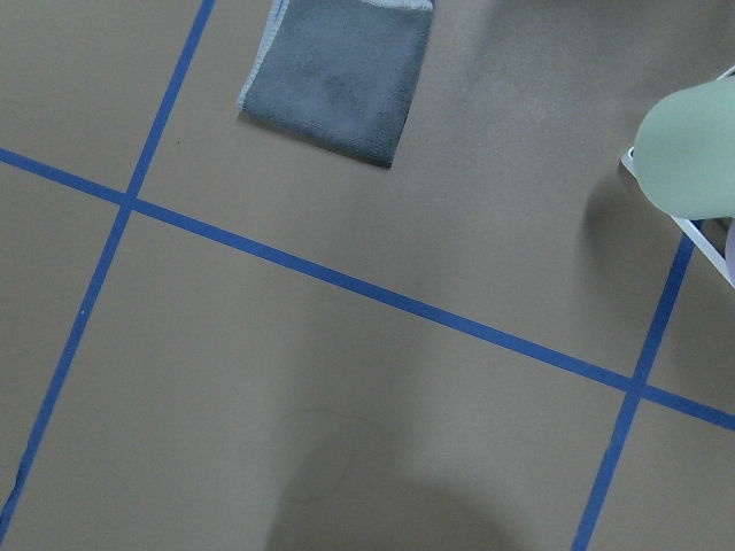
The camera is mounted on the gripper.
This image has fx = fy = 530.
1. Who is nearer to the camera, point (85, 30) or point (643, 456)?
point (643, 456)
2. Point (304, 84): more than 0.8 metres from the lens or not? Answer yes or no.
no
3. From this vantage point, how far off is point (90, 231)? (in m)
0.416
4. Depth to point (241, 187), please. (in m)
0.405
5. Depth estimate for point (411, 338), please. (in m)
0.384
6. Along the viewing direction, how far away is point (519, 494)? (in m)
0.369
